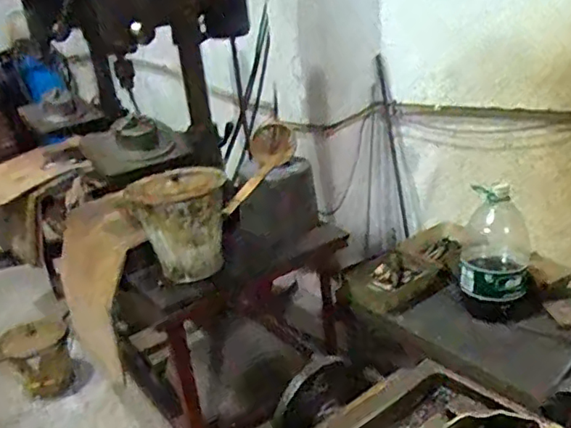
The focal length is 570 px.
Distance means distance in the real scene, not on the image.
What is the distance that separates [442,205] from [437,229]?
288mm

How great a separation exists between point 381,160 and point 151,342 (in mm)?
1174

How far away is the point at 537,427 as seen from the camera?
0.565 m

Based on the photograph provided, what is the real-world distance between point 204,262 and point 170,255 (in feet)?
0.375

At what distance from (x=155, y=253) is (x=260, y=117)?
1.399 meters

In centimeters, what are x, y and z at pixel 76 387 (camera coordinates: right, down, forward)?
(-75.2, 62.6, 201.6)

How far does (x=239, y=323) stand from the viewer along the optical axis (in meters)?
2.276

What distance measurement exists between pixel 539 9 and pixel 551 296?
2.855 feet

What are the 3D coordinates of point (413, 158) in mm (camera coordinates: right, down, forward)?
(494, -213, 2193)

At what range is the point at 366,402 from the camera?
2.370 ft

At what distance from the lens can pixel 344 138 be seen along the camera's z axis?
221.8 centimetres

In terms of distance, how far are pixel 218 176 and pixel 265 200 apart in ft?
0.687

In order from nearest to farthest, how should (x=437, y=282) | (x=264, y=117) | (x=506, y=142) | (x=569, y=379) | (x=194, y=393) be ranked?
(x=569, y=379)
(x=437, y=282)
(x=506, y=142)
(x=194, y=393)
(x=264, y=117)

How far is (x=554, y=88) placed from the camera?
172.8cm

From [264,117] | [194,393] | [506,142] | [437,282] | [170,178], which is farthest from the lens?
[264,117]

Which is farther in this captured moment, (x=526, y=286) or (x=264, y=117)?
(x=264, y=117)

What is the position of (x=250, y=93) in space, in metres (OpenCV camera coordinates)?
(-0.169, -0.583, 2.765)

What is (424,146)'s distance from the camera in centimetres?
215.2

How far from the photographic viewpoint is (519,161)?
1.838 m

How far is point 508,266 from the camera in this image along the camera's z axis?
1.551 meters

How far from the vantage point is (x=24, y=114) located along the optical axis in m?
2.392

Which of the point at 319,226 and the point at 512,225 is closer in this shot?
the point at 512,225

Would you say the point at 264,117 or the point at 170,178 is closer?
the point at 170,178
